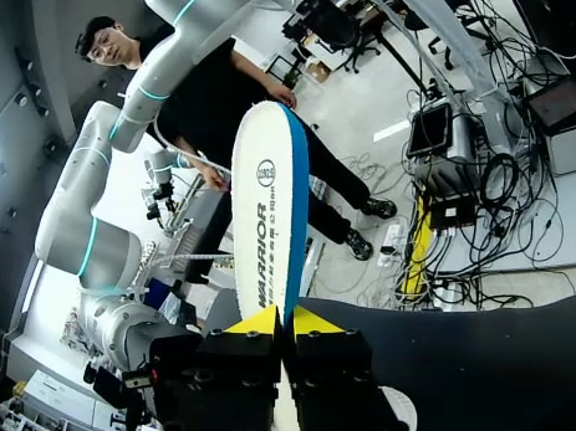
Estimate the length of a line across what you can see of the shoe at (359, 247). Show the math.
True size ≈ 17.9 cm
Opposite edges: (347, 235), (370, 258)
Apparent size = √((370 − 347)² + (258 − 235)²) = 33 px
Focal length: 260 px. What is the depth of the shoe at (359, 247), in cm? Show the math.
Depth = focal length × true size / apparent size = 260 × 17.9 / 33 = 141.0 cm
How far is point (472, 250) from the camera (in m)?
0.790
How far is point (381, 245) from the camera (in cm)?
131.3
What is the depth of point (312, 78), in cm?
410.0
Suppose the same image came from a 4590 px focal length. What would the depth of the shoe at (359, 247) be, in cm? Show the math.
Depth = focal length × true size / apparent size = 4590 × 17.9 / 33 = 2489.7 cm
